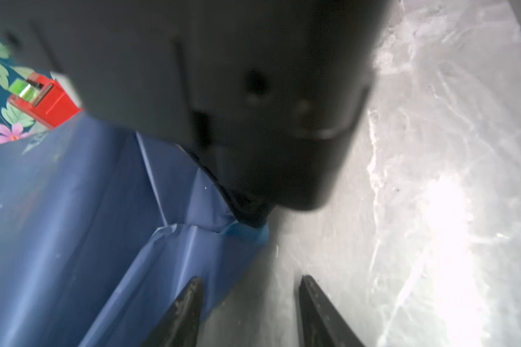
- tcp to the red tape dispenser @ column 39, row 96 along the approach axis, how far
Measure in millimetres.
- About 191 mm
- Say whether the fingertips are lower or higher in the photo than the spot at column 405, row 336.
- Higher
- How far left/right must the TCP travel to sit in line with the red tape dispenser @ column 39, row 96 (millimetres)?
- Left by 251 mm
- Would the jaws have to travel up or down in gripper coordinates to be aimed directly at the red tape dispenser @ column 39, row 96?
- Up
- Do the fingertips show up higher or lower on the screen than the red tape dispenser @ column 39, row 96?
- Lower
